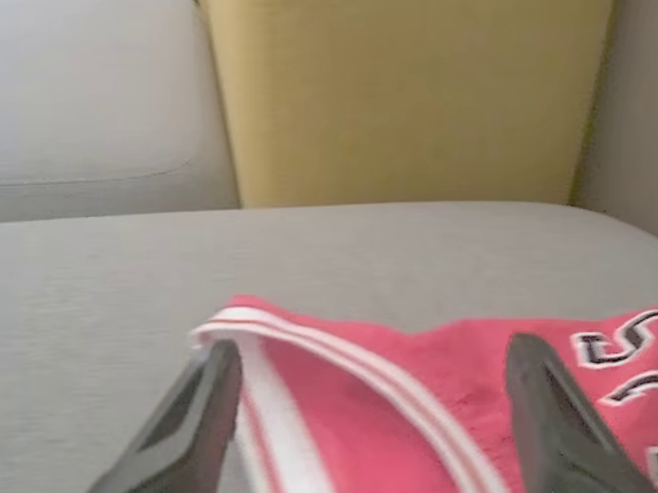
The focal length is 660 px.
1. is the point at 260,212 nearer to camera compared to the point at 244,60
Yes
2. Depth-wise, the point at 560,307 or the point at 123,28: which comes first?
point at 560,307
3. How far does the camera sit from the point at 283,73? Give it in cm. Leave out the unit.
53.1
4. Okay, the point at 259,148 versus the point at 48,44: which one's closer to the camera?
point at 259,148
5. In the actual world, the point at 560,307 is how far from the point at 283,73? Give it in cm. Leave out the unit.
30.1
